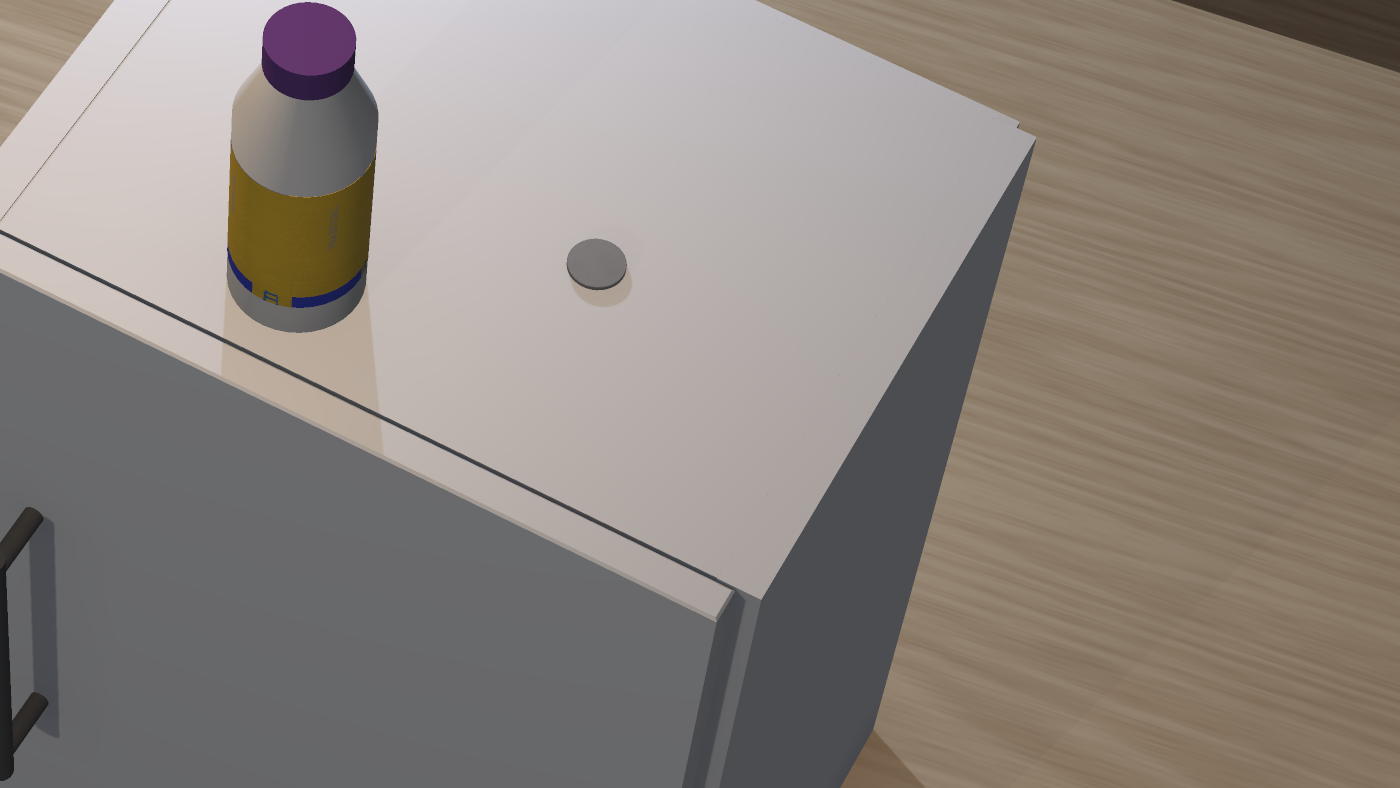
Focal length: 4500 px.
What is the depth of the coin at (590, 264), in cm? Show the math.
Physical size ≈ 2.1 cm
Edge pixels: (567, 264), (626, 264)
Apparent size = 626 − 567 = 59 px
Depth = focal length × physical size ÷ apparent size = 4500 × 2.1 ÷ 59 = 160.2 cm
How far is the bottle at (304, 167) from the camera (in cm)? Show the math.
Physical size ≈ 4.7 cm
Edge pixels: (230, 163), (374, 171)
Apparent size = √((374 − 230)² + (171 − 163)²) = 144 px
Depth = focal length × physical size ÷ apparent size = 4500 × 4.7 ÷ 144 = 146.9 cm
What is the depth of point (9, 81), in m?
2.119
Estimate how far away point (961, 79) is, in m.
2.180
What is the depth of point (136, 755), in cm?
176.6
